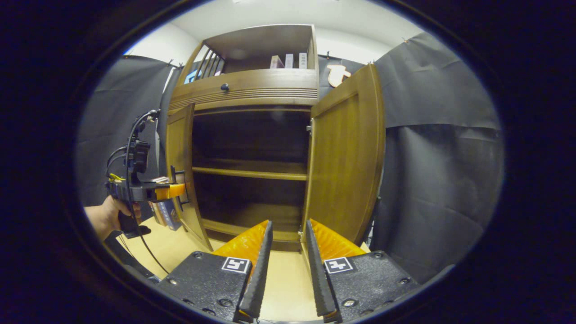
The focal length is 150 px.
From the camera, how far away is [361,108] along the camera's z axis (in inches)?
5.26

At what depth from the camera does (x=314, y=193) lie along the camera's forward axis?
0.347 m

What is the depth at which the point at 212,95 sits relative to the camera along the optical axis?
354mm

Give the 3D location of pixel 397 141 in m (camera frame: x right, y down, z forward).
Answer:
(0.665, -0.167, 0.698)

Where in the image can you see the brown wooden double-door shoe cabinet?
(252, 90)

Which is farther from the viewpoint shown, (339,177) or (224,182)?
(224,182)

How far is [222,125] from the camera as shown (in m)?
0.670

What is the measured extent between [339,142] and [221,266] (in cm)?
21.4

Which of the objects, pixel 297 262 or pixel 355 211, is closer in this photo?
pixel 355 211

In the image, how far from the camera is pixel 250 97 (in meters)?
0.357

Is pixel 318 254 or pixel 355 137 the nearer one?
pixel 318 254

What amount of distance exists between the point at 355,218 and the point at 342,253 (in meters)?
0.077

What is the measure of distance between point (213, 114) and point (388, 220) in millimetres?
1111

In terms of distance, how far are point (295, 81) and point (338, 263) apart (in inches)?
17.73

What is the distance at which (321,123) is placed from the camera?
0.293 metres

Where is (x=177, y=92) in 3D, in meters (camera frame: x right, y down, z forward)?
(-0.417, -0.309, 0.350)

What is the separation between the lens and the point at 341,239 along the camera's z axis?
0.099 meters

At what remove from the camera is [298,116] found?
1.606 ft
